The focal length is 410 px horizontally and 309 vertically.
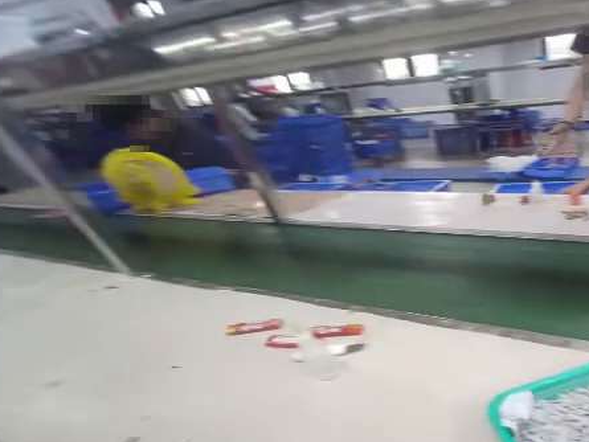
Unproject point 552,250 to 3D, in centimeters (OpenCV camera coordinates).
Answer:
(67.3, 7.0, 100.5)

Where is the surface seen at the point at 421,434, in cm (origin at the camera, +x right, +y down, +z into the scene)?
(11.1, 28.1, 36.4)

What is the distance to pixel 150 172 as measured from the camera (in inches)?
78.14

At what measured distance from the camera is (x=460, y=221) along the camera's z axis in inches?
49.53

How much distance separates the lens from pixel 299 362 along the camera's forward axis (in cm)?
56.6

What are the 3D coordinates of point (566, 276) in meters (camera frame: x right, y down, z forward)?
(0.603, 0.138, 0.827)

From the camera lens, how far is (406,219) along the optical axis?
4.436 feet

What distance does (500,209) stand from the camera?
1156mm

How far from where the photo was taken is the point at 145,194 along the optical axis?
6.566ft

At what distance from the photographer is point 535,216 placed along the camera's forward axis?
104.0 centimetres

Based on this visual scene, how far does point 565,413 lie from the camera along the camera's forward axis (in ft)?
0.954

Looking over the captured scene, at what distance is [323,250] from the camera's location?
4.280ft
